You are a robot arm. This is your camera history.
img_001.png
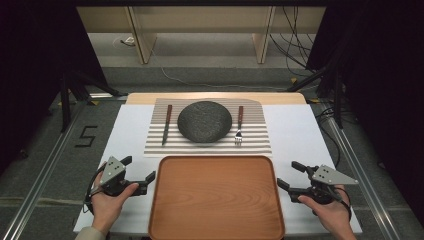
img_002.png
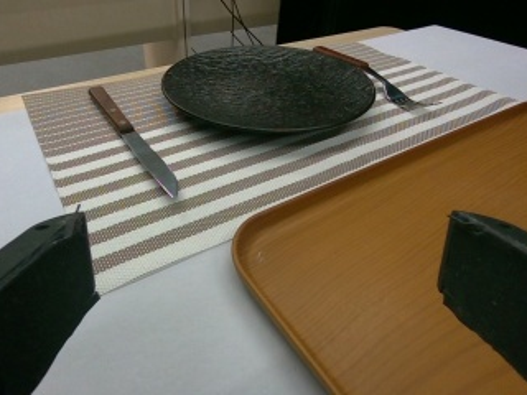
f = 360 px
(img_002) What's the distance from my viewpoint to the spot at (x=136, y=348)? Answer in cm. 15.9 cm, roughly.
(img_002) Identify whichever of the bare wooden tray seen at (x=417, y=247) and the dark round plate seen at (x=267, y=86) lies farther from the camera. The dark round plate is farther.
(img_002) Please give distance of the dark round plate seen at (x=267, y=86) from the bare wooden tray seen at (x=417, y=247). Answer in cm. They're about 23.5 cm apart.
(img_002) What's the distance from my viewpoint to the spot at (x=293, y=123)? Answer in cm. It's roughly 31.9 cm from the lens.
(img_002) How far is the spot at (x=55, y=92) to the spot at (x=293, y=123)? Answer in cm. My estimate is 26.1 cm.
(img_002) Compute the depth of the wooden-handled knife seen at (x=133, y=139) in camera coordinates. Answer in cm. 29.2 cm, roughly.
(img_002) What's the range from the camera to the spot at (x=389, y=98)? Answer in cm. 40.0 cm, roughly.
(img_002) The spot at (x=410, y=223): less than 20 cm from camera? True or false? false
